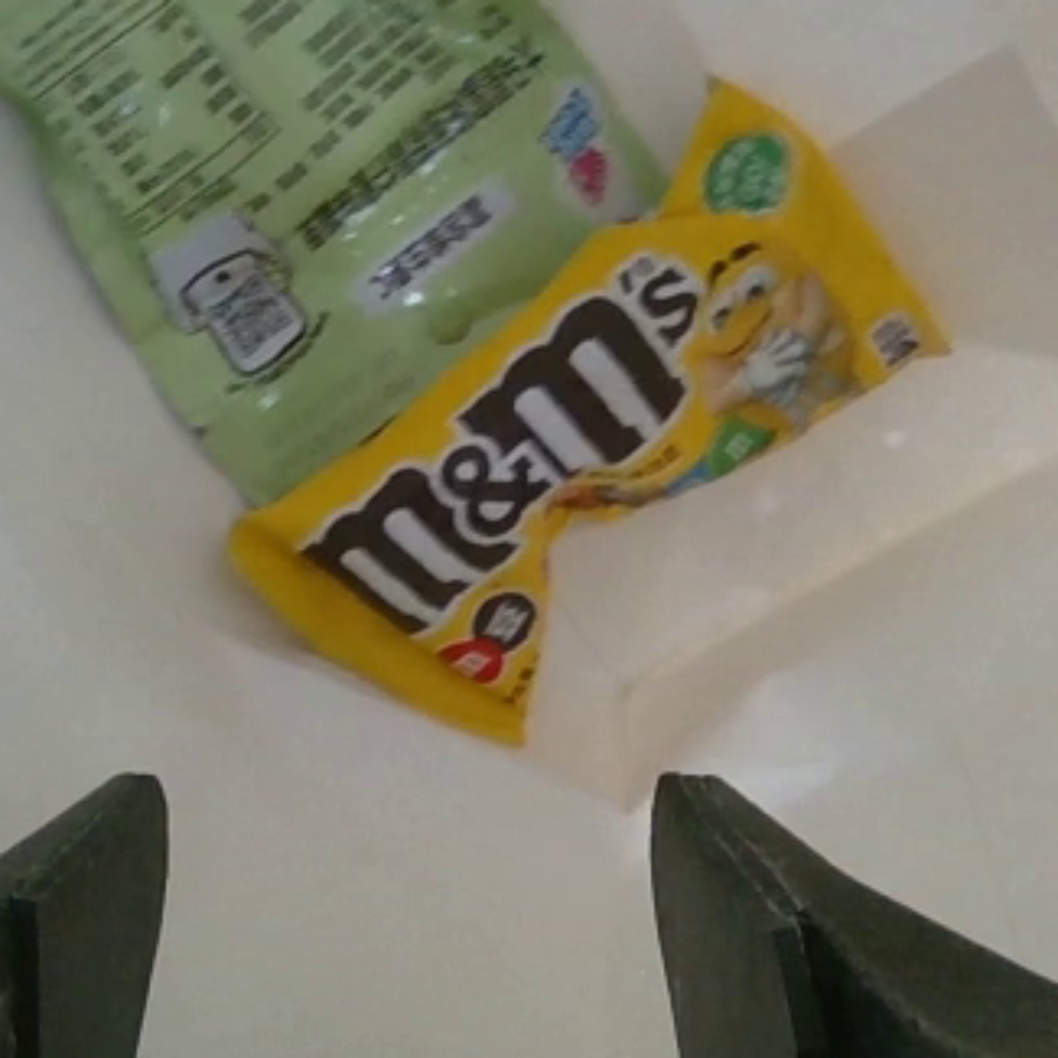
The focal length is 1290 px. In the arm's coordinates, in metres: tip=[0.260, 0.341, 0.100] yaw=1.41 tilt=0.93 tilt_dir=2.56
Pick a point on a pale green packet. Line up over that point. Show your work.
Pale green packet: at (271, 125)
Spot straight below the gripper: (187, 716)
Offset right in the picture: about 0.015 m
Offset up in the picture: about 0.102 m
Picture right, in the arm's axes = (cos(yaw), sin(yaw)) = (cos(1.41), sin(1.41)) = (0.160, 0.987)
Picture up, in the arm's axes = (-sin(yaw), cos(yaw)) = (-0.987, 0.160)
Move = offset right * picture right + offset up * picture up = 0.015 * (0.160, 0.987) + 0.102 * (-0.987, 0.160) = (-0.098, 0.031) m
Goal = tip + move = (0.260, 0.341) + (-0.098, 0.031) = (0.162, 0.372) m
Distance to move = sqrt((-0.098)^2 + 0.031^2) = 0.103 m
Already lined up (within 0.02 m)? 0.103 >= 0.02, so no
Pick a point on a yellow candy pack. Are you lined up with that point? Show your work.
Yellow candy pack: at (561, 450)
Spot straight below the gripper: (187, 716)
Offset right in the picture: about 0.065 m
Offset up in the picture: about 0.047 m
Picture right, in the arm's axes = (cos(yaw), sin(yaw)) = (cos(1.41), sin(1.41)) = (0.160, 0.987)
Picture up, in the arm's axes = (-sin(yaw), cos(yaw)) = (-0.987, 0.160)
Move = offset right * picture right + offset up * picture up = 0.065 * (0.160, 0.987) + 0.047 * (-0.987, 0.160) = (-0.036, 0.072) m
Goal = tip + move = (0.260, 0.341) + (-0.036, 0.072) = (0.224, 0.413) m
Distance to move = sqrt((-0.036)^2 + 0.072^2) = 0.080 m
Lined up (within 0.02 m)? 0.080 >= 0.02, so no
